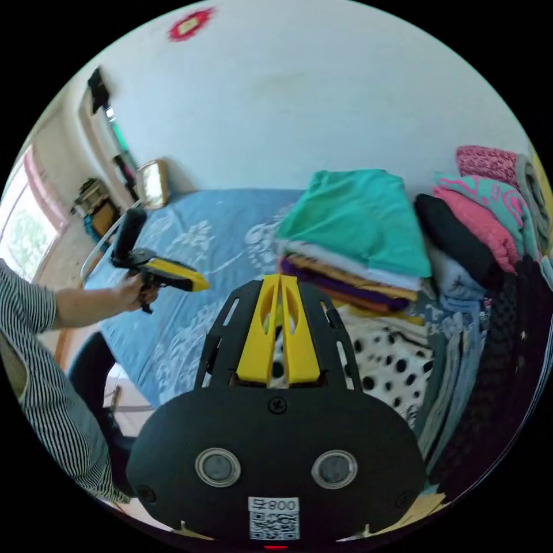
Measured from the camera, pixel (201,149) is 71 centimeters away.
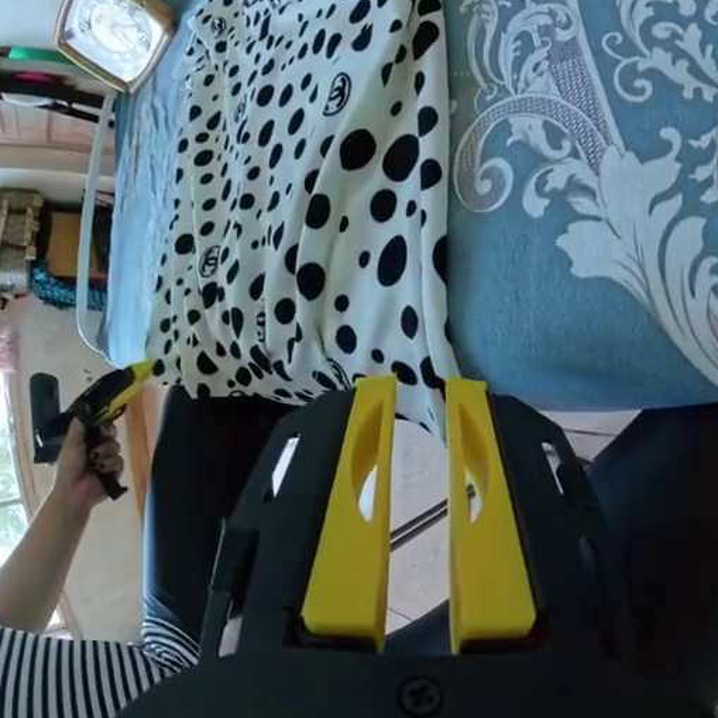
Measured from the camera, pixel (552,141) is 18 centimeters away.
